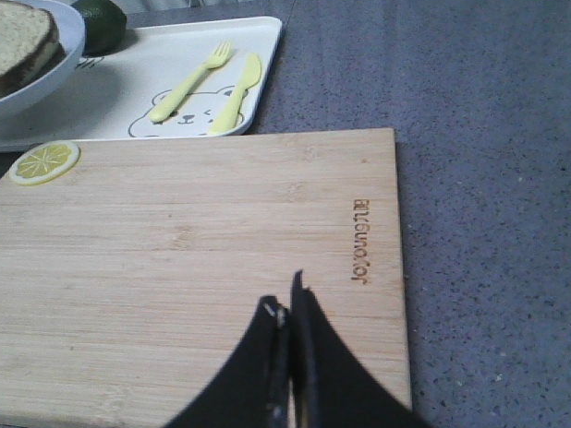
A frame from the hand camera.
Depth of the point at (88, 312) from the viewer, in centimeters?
27.2 cm

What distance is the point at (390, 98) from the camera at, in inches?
16.7 in

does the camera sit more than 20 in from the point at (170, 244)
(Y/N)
N

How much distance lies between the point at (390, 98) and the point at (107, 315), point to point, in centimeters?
30.5 cm

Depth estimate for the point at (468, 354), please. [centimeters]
23.8 cm

